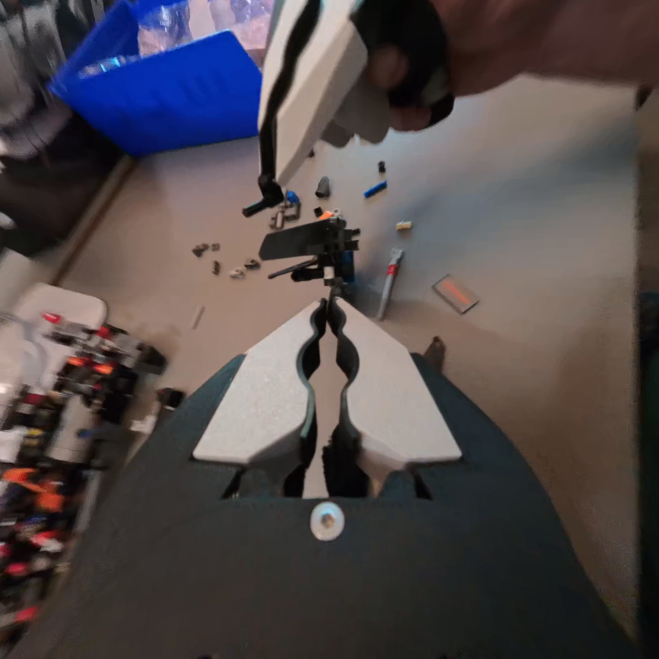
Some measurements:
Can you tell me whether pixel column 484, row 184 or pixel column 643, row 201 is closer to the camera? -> pixel column 484, row 184
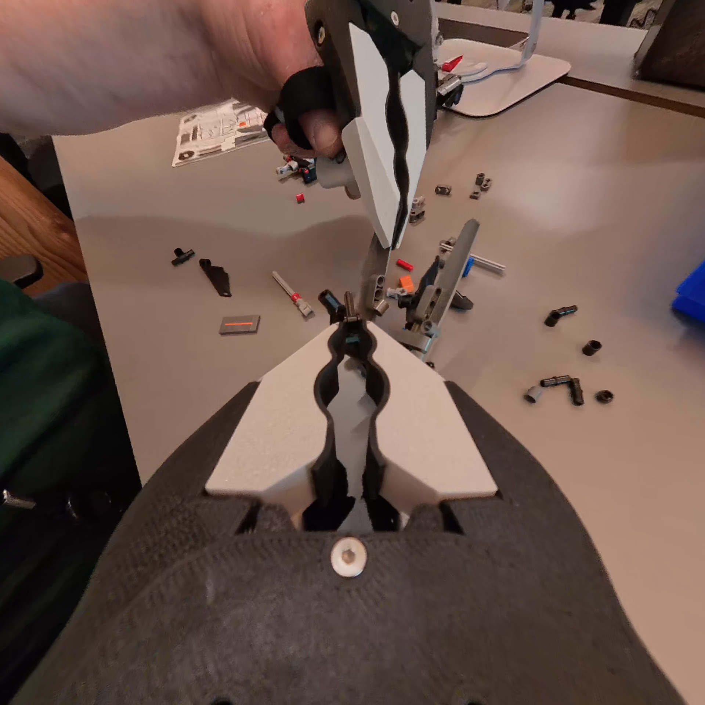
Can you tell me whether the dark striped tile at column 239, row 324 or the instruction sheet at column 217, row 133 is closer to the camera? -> the dark striped tile
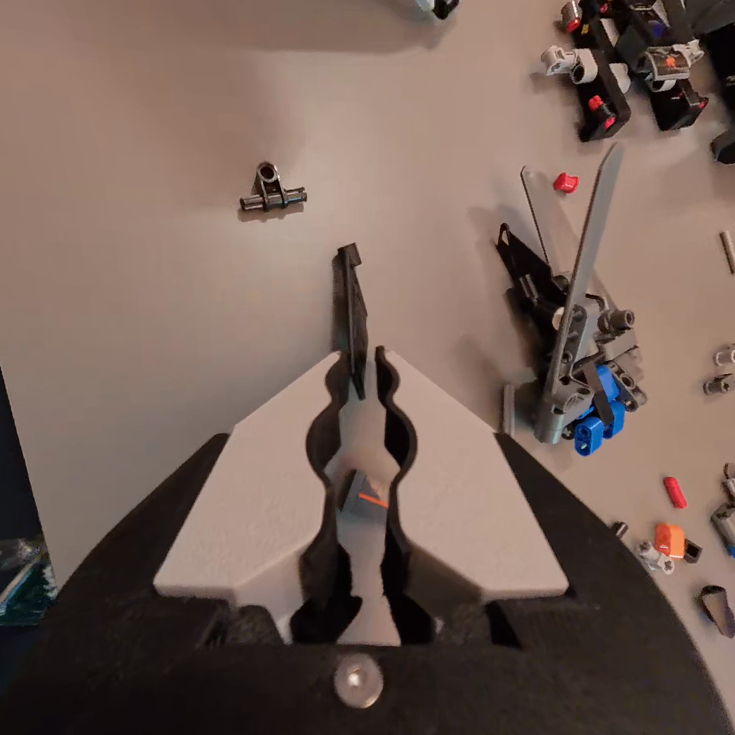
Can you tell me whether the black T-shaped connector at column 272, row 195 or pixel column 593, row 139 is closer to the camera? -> the black T-shaped connector at column 272, row 195
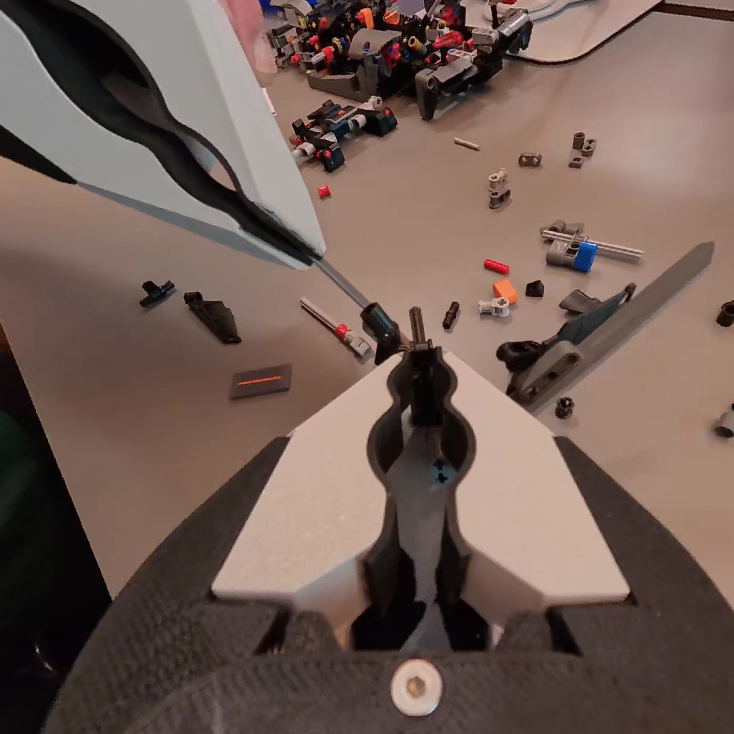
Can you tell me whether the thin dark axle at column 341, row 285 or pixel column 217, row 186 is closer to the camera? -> pixel column 217, row 186
